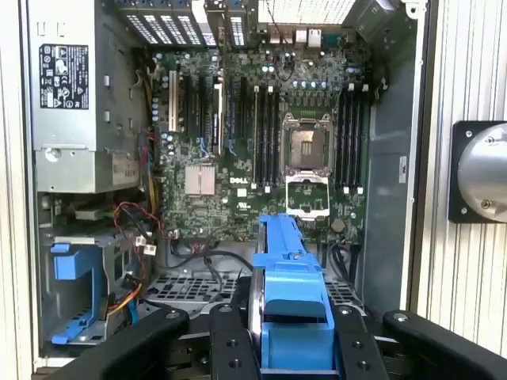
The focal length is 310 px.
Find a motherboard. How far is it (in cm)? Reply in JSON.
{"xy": [261, 127], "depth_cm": 45.6}
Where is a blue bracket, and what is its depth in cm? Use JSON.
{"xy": [299, 343], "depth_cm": 9.0}
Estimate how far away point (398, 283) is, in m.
0.336
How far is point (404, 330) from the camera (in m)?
0.094
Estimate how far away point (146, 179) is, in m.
0.396
